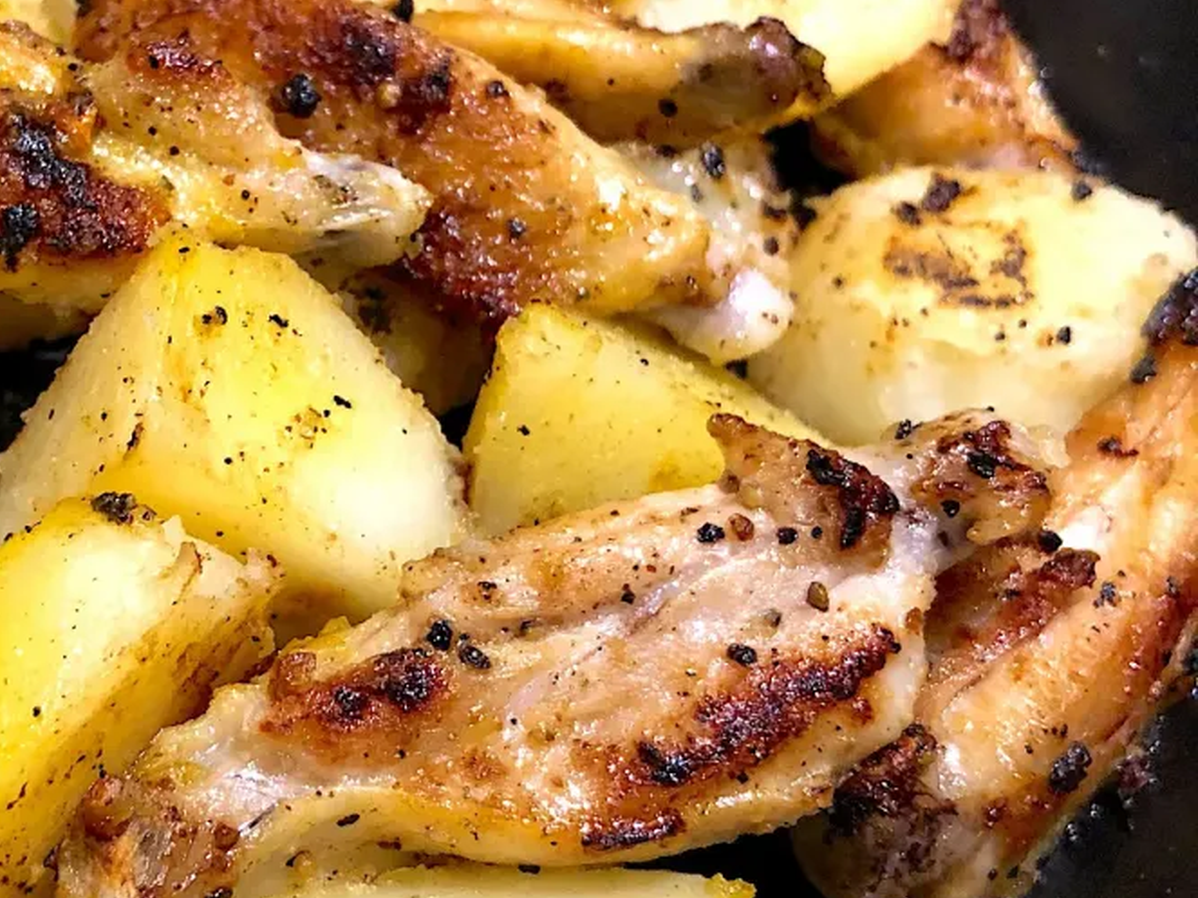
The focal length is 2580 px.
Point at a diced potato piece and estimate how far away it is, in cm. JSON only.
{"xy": [244, 427], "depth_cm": 21.1}
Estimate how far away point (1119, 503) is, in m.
0.228
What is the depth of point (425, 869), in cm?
20.7
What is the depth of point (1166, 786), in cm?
22.6
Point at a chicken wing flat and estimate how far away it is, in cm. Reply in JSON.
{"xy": [573, 683], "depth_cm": 20.7}
